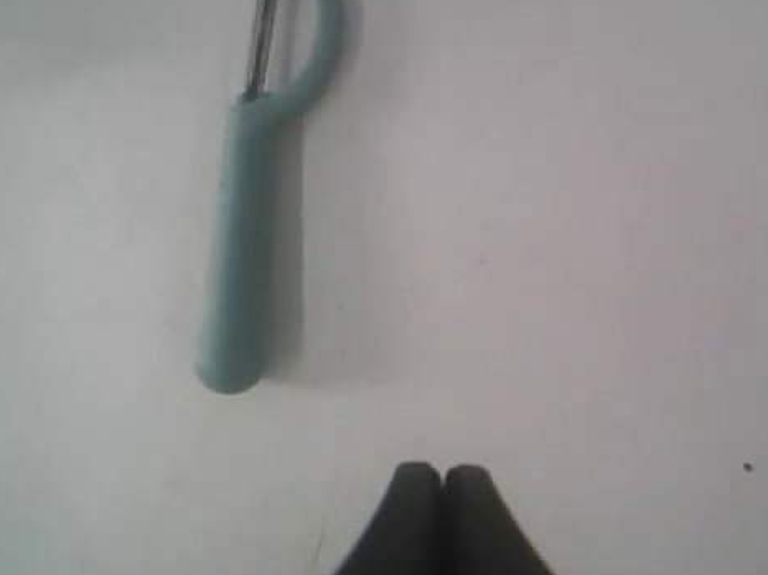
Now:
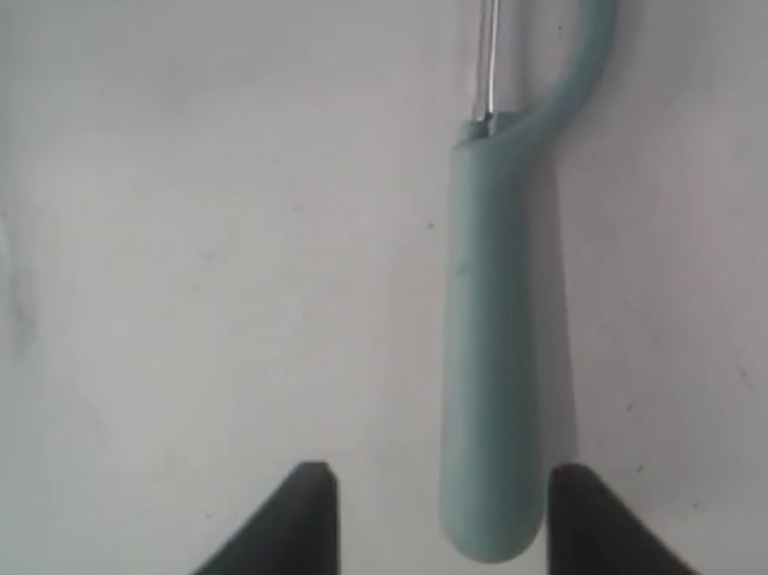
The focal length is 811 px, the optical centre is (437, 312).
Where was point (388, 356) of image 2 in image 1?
[179, 249]
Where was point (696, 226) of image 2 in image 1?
[388, 181]
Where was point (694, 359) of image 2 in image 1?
[381, 273]
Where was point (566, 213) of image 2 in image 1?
[306, 163]
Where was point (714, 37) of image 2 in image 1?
[406, 59]
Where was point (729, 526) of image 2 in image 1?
[396, 396]
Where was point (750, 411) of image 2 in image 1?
[415, 313]
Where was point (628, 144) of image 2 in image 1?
[349, 121]
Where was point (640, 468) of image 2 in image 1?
[340, 348]
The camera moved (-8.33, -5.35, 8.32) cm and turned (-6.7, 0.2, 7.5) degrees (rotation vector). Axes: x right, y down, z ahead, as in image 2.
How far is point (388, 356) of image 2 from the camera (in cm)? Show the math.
Match in image 1: (179, 249)
Lens distortion: small
Corrected for the turn = (179, 249) rotated by (6.7, -0.2, -7.5) degrees = (160, 188)
Shift in x = 160 - 388 = -228 px
Pixels from centre = 160 - 437 = -277 px
Depth = (focal length * move right - pixels from centre * move ahead) / shift = (811 * (-8.33) - (-277) * 8.32) / (-228) = (-6755.63 - (-2304.64)) / (-228) = -4450.99 / (-228) = 19.5 cm
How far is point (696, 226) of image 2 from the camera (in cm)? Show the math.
Match in image 1: (388, 181)
Lens distortion: small
Corrected for the turn = (388, 181) rotated by (6.7, -0.2, -7.5) degrees = (360, 90)
Shift in x = 360 - 696 = -336 px
Pixels from centre = 360 - 437 = -77 px
Depth = (focal length * move right - pixels from centre * move ahead) / shift = (811 * (-8.33) - (-77) * 8.32) / (-336) = (-6755.63 - (-640.64)) / (-336) = -6114.99 / (-336) = 18.2 cm
